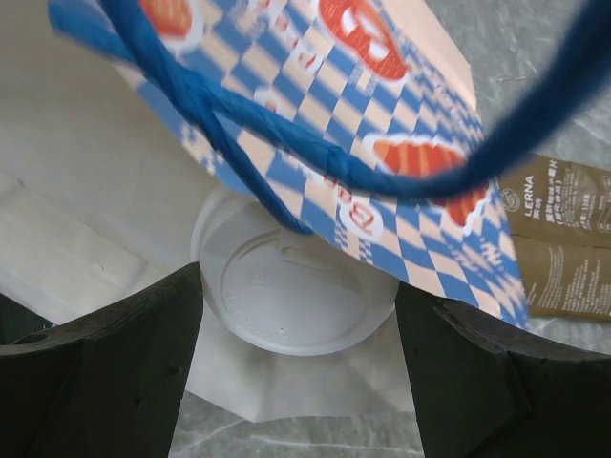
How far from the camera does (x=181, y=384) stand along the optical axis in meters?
0.122

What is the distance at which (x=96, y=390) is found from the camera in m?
0.075

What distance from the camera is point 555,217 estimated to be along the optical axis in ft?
1.418

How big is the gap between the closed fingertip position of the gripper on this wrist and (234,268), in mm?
26

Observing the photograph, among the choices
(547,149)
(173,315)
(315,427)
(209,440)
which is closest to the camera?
(173,315)

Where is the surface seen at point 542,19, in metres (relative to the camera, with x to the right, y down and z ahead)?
(0.309, -0.279, 0.499)

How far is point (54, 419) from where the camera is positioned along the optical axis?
0.064m

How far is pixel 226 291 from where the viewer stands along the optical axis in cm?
14.7

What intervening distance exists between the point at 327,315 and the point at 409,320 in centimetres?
3.6

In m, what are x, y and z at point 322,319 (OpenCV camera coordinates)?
(0.004, 0.037, 0.152)

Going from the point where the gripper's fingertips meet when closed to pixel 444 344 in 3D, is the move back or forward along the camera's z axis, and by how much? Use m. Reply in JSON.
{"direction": "back", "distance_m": 0.057}

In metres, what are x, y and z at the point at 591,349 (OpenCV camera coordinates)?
(0.337, 0.148, 0.449)

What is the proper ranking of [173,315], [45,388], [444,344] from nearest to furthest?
1. [45,388]
2. [444,344]
3. [173,315]

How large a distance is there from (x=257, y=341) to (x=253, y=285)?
28 mm

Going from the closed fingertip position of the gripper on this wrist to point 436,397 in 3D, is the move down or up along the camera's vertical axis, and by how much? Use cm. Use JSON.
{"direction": "down", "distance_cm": 2.6}

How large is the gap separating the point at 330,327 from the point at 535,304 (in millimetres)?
362

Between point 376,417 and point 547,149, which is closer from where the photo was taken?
point 376,417

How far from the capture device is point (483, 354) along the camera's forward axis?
71 millimetres

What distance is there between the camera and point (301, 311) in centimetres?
15.1

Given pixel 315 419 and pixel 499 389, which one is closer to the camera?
pixel 499 389

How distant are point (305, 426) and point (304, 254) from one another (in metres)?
0.290

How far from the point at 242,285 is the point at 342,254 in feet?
0.133

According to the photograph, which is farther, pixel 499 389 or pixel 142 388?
pixel 142 388

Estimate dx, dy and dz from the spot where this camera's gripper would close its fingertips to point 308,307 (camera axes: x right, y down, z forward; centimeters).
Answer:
(0.4, 1.4, 0.1)

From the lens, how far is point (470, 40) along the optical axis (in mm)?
466

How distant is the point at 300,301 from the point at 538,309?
382 mm

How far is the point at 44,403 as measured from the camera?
0.200 feet
